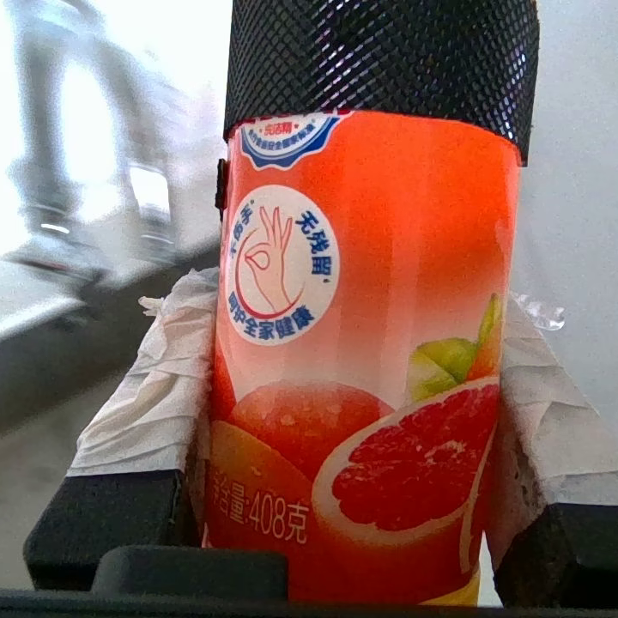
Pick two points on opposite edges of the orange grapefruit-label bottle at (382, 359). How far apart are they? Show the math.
Real span ≈ 5.1 cm
Opposite edges: (215, 346), (498, 368)
Span in the image = sqrt((498 - 215)^2 + (368 - 346)^2) = 284 px
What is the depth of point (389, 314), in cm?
8.9
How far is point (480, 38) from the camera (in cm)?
8.7
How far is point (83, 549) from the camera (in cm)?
7.3
